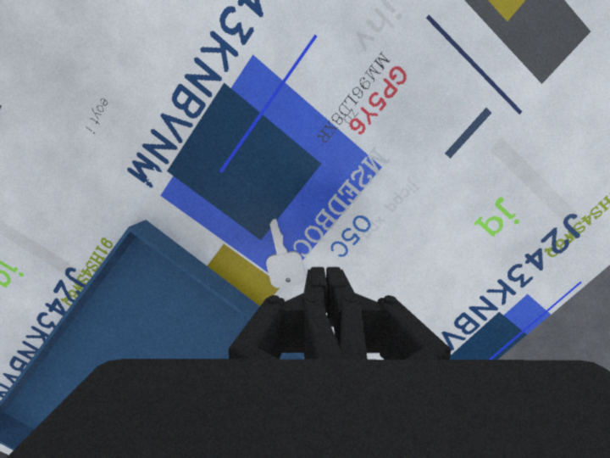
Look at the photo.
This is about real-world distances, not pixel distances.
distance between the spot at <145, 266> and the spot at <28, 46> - 16 centimeters.
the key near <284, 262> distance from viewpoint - 21 centimeters.
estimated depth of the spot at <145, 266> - 21 centimeters.
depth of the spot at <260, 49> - 17 centimeters.
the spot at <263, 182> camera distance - 19 centimeters.
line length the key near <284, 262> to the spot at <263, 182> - 6 centimeters.
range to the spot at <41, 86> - 18 centimeters.
